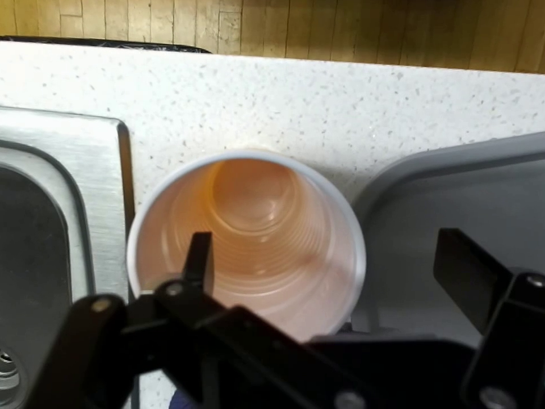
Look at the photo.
Question: What's the range from the camera to the spot at [100, 32] in inches? Answer in JSON.
Answer: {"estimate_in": 40.9}

Question: distance from camera to the grey tray at [515, 187] in inches? Answer in JSON.
Answer: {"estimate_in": 10.8}

Question: At which pixel can you see the orange cup, and how far away, in inches? Answer in JSON.
Answer: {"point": [271, 301], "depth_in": 8.3}

